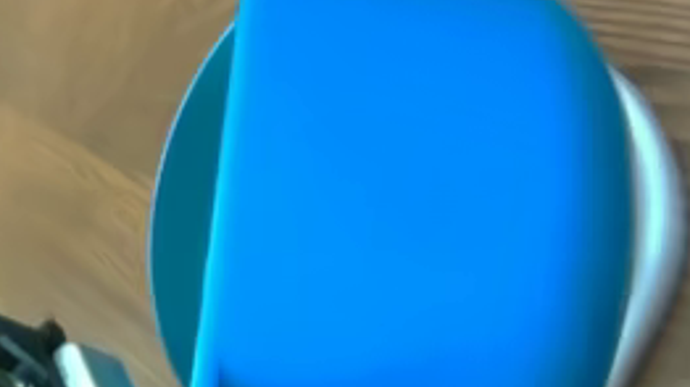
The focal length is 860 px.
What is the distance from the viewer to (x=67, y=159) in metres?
0.60

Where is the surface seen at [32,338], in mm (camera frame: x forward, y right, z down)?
(282, -109, 50)

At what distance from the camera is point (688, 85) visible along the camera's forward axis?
0.32 m

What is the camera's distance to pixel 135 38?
0.57 m

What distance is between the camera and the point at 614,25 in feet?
1.13

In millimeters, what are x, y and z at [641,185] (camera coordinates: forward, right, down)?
(296, 92, -1)

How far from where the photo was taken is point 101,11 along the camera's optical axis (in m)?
0.60

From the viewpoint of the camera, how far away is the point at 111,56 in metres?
0.58

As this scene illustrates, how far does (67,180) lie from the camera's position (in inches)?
23.24

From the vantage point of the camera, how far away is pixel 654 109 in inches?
12.90

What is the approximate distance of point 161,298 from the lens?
0.33 m

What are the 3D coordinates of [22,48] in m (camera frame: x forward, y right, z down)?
(0.681, -0.263, -0.119)
